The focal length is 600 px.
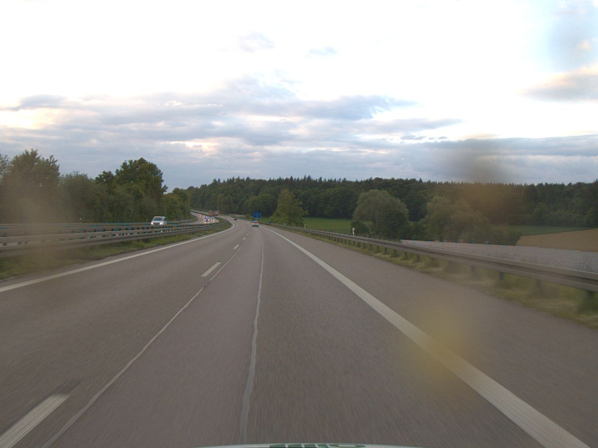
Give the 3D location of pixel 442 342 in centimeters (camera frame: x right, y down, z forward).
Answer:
(183, 145, 776)

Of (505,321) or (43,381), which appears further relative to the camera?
(505,321)

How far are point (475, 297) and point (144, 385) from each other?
8.71 metres

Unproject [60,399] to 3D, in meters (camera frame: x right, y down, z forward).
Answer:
(-2.02, 1.42, 5.08)

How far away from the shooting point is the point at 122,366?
619 cm

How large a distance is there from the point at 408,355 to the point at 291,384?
180cm

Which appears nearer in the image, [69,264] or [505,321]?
[505,321]

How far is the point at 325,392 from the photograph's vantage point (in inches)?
213

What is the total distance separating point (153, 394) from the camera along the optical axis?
5.30 meters

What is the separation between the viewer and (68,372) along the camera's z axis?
5971 mm

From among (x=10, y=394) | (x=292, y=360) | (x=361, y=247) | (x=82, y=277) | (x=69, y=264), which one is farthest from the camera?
(x=361, y=247)

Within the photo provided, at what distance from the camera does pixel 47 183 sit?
74.3 m

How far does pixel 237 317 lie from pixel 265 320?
470 mm

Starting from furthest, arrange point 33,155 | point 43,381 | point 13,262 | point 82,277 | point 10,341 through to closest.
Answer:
point 33,155, point 13,262, point 82,277, point 10,341, point 43,381

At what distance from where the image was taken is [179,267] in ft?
62.0

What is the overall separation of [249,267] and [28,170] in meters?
63.1

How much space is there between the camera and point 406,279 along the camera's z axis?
16205mm

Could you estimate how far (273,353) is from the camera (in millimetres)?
6945

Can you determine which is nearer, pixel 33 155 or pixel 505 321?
pixel 505 321

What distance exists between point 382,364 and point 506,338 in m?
2.50

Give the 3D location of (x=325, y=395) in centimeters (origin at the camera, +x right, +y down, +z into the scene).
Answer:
(24, 147, 545)

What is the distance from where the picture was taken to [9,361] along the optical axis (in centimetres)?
633

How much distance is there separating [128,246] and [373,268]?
15.6 metres
